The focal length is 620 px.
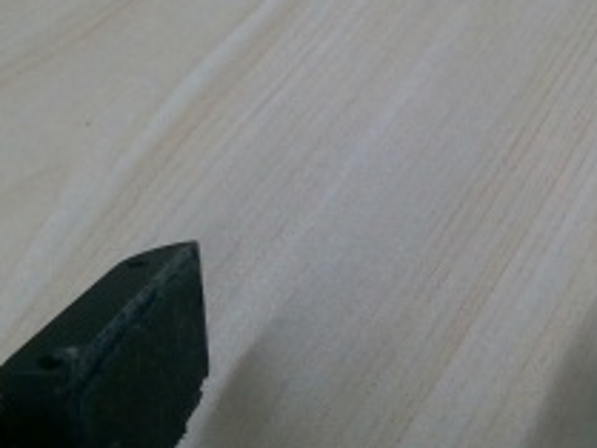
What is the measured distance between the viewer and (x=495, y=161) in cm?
12.7

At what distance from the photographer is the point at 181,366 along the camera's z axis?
87 millimetres

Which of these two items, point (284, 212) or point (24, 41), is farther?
point (24, 41)

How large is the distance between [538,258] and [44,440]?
8.8 centimetres

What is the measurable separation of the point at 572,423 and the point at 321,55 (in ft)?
0.315

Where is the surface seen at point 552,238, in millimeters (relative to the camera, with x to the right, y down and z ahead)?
(50, 3, 117)

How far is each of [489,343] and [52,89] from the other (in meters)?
0.111

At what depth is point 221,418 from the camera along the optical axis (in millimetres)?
110

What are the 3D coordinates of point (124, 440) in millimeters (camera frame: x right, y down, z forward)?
(-19, 25, 73)

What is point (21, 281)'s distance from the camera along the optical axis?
0.128 m

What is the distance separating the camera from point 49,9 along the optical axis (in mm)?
163

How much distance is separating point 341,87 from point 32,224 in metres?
0.070

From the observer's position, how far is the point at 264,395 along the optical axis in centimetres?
11.1

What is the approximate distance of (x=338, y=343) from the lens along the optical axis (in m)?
0.114

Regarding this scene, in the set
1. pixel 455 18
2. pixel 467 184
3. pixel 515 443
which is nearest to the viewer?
pixel 515 443

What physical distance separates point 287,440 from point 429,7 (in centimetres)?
10.5

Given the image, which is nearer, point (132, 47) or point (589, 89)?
point (589, 89)

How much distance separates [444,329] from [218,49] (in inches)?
3.32

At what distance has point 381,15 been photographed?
0.150 meters

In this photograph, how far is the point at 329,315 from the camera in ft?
0.381

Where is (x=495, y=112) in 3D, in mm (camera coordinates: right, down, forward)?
(43, -25, 132)

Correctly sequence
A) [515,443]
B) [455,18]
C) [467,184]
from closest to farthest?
[515,443]
[467,184]
[455,18]

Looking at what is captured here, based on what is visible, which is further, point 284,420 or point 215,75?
point 215,75
